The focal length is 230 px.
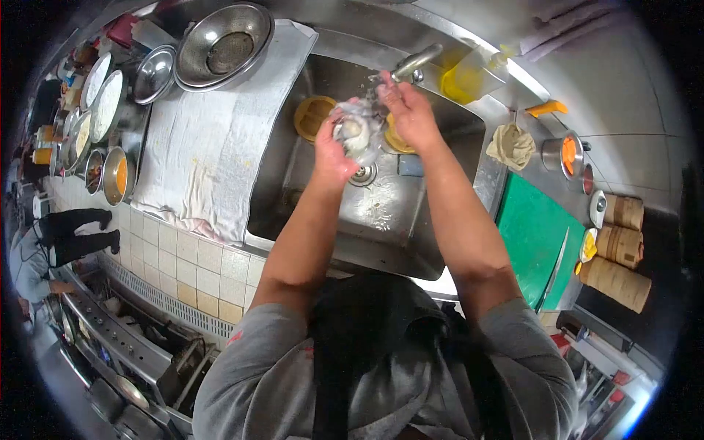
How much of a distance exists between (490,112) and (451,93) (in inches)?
5.75

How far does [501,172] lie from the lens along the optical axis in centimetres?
50.8

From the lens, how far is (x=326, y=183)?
0.382 m

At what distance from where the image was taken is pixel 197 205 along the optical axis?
0.458m

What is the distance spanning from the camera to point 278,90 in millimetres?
423

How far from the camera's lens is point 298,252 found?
0.337 m

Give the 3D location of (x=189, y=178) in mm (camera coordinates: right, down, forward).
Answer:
(-402, -104, 445)

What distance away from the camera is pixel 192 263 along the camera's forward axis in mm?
1292

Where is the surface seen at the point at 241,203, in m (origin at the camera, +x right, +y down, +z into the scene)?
(-0.254, -0.040, 0.473)

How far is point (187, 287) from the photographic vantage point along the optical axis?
1320mm

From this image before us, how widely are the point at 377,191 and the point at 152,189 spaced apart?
0.723 m

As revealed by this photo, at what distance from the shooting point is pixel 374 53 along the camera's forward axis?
0.431 meters

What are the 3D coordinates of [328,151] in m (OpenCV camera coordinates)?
(-0.041, -0.118, 0.374)

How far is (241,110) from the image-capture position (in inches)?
16.73

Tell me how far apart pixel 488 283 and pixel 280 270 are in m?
0.305
